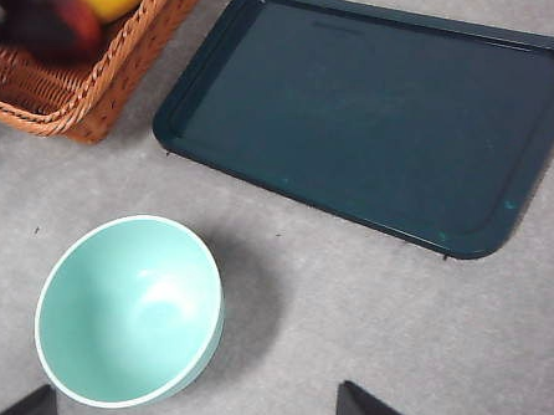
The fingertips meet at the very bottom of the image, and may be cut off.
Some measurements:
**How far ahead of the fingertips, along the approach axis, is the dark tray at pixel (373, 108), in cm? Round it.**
30 cm forward.

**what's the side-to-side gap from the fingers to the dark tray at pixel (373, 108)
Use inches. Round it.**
Maybe 5 in right.

